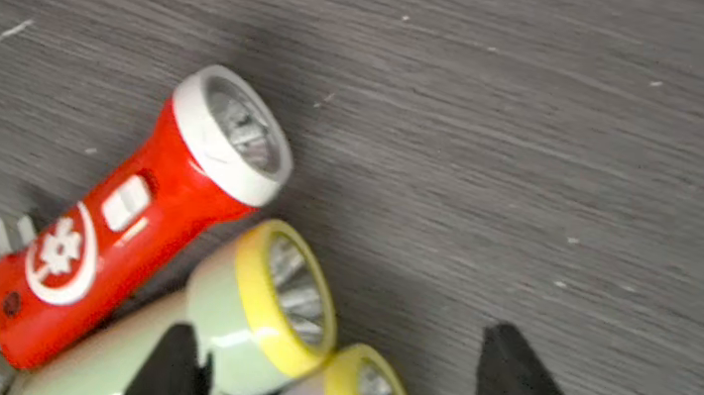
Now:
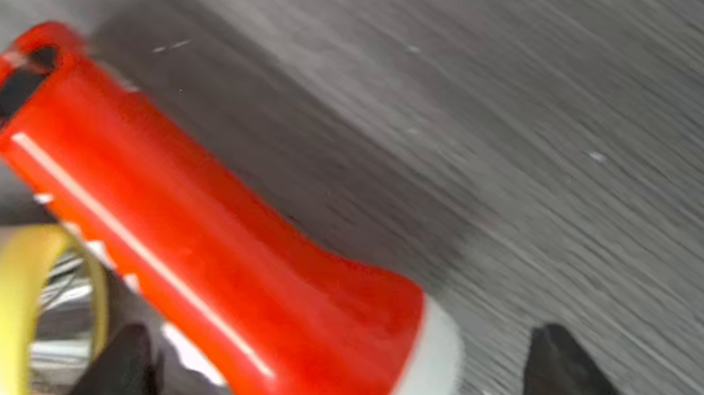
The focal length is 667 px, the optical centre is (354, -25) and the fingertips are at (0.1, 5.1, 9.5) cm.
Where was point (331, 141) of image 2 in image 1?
[452, 133]
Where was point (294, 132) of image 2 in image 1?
[424, 132]
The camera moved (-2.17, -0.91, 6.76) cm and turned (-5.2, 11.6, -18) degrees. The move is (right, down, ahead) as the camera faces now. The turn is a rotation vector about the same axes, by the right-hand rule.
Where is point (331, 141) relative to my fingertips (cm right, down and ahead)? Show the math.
Match in image 1: (452, 133)
Lens distortion: small
Without the rotation = (452, 133) rotated by (5.2, -11.6, 18) degrees = (275, 72)
Parallax in y = 72 - 141 = -69 px
Pixels from centre = 72 - (-25) = 97 px
Depth = (focal length * move down - pixels from centre * move ahead) / parallax = (667 * (-0.91) - 97 * 6.76) / (-69) = (-606.97 - 655.72) / (-69) = -1262.69 / (-69) = 18.3 cm
Right of the camera: about -0.6 cm
Down from the camera: about 4.2 cm
From the fingertips = (right, down, depth) - fingertips = (-0.6, 4.2, 18.3) - (0.1, 5.1, 9.5) = (-0.7, -0.9, 8.8) cm
Is that point where the fingertips would close? no
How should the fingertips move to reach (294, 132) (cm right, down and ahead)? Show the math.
Match in image 1: (424, 132)
Lens distortion: small
Without the rotation = (424, 132) rotated by (5.2, -11.6, 18) degrees = (248, 64)
Parallax in y = 64 - 132 = -68 px
Pixels from centre = 64 - (-25) = 89 px
Depth = (focal length * move down - pixels from centre * move ahead) / parallax = (667 * (-0.91) - 89 * 6.76) / (-68) = (-606.97 - 601.64) / (-68) = -1208.61 / (-68) = 17.8 cm
Right of the camera: about -1.6 cm
Down from the camera: about 3.9 cm
From the fingertips = (right, down, depth) - fingertips = (-1.6, 3.9, 17.8) - (0.1, 5.1, 9.5) = (-1.7, -1.2, 8.3) cm
Is that point where the fingertips would close? no
